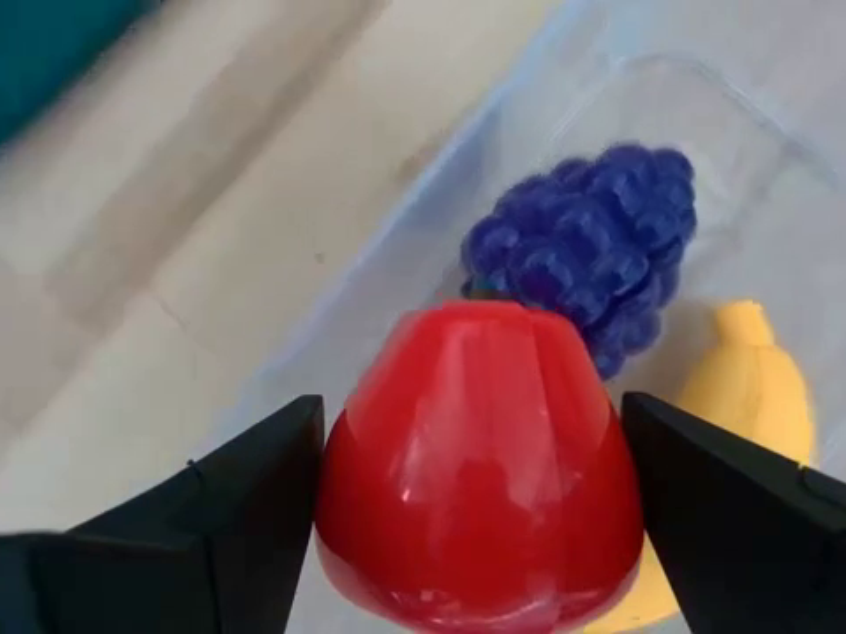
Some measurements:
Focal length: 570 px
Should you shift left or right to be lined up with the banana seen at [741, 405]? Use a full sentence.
To line up with the banana seen at [741, 405], the gripper must shift right.

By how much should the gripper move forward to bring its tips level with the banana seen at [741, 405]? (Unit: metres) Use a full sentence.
For the fingertips to be even with the banana seen at [741, 405], the arm must advance 0.023 m.

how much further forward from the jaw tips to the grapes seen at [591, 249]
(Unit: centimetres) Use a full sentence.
Moving straight along its axis, the tool tip reaches the level of the grapes seen at [591, 249] after 2.3 cm.

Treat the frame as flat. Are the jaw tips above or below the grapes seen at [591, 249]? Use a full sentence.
The jaw tips appear below the grapes seen at [591, 249] in the frame.

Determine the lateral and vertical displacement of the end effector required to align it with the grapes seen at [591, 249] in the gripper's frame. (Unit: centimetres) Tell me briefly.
Move 2.6 cm right and 2.7 cm up.

